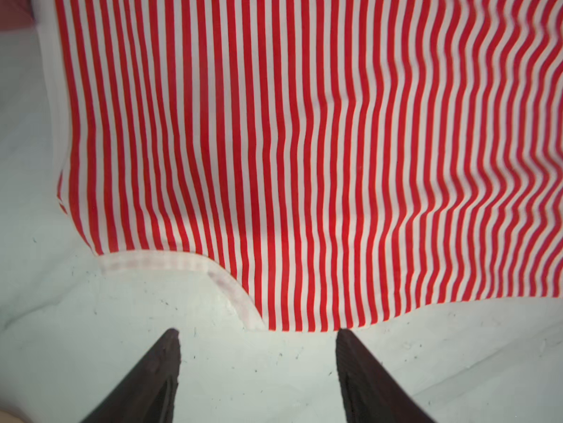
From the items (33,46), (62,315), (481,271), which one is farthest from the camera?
(481,271)

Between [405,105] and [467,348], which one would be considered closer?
[405,105]

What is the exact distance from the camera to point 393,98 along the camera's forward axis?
16.9 centimetres

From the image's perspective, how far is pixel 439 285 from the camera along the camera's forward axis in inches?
7.79

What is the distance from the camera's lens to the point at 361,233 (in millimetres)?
184

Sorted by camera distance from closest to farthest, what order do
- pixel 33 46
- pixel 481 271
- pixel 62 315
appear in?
pixel 33 46, pixel 62 315, pixel 481 271

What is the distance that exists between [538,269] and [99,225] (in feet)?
1.108

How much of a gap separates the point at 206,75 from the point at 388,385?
0.571ft

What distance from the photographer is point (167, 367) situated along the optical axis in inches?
3.11

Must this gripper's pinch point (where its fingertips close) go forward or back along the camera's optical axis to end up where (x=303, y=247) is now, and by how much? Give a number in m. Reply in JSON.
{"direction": "forward", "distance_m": 0.087}

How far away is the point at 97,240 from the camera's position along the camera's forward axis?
0.162 metres

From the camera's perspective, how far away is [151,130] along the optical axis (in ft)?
0.506

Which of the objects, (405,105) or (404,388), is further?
(404,388)

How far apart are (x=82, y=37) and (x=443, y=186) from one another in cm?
26.4

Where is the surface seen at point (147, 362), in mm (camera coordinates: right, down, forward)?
(-42, 44, 72)

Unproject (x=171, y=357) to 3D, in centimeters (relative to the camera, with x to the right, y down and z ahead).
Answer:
(-4.0, 4.9, 8.3)

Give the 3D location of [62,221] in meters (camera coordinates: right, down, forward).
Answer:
(-0.157, 0.006, 0.157)

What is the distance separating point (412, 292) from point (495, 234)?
0.073 m

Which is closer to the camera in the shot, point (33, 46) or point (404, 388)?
point (33, 46)

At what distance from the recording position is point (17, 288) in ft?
0.528

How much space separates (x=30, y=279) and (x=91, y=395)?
0.100m

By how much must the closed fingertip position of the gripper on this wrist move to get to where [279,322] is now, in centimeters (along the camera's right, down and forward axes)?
(0.7, 3.2, 9.4)

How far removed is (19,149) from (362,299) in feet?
0.876

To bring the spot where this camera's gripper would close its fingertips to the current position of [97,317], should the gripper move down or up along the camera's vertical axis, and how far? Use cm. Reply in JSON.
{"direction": "down", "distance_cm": 2.7}

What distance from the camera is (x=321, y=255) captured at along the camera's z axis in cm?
18.3

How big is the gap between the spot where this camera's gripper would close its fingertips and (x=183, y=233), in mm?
104

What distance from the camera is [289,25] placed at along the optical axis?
154 millimetres
